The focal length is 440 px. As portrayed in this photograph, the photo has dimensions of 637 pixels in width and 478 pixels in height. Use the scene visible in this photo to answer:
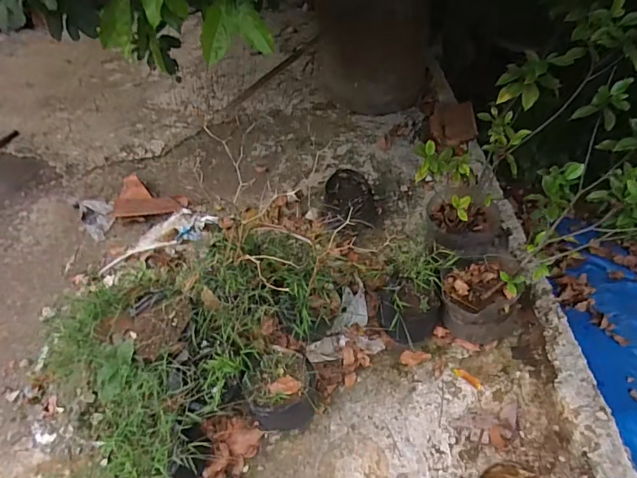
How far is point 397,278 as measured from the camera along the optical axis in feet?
4.603

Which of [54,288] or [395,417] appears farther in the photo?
[54,288]

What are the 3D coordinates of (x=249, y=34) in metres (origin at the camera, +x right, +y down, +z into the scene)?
(-0.161, -0.489, 1.066)

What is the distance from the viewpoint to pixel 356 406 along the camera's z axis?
4.350 ft

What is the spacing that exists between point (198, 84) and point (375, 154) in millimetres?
1172

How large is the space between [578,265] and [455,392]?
1.156 metres

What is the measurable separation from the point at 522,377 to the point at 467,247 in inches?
17.09

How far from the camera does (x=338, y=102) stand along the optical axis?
232.7 centimetres

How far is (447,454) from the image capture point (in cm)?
119.7

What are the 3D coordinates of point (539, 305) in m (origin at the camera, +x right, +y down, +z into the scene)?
(0.745, 0.224, 1.427)

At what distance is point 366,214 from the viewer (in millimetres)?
1670

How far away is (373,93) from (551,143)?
3.143 feet

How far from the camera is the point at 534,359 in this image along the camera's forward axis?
1.337 metres

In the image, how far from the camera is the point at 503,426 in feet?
4.028

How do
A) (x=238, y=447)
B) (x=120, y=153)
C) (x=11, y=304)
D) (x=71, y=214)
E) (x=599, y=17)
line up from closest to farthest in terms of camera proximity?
(x=599, y=17) < (x=238, y=447) < (x=11, y=304) < (x=71, y=214) < (x=120, y=153)

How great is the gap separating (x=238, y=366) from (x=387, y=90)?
5.063 feet

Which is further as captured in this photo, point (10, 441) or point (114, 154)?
point (114, 154)

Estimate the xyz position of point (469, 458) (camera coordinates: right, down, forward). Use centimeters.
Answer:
(41.6, 60.1, 117.9)

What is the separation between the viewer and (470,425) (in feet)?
4.041

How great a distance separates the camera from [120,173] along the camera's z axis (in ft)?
7.078

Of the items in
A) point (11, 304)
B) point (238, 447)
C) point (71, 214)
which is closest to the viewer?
point (238, 447)

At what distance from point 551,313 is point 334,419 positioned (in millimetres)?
787

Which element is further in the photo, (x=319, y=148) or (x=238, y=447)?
(x=319, y=148)
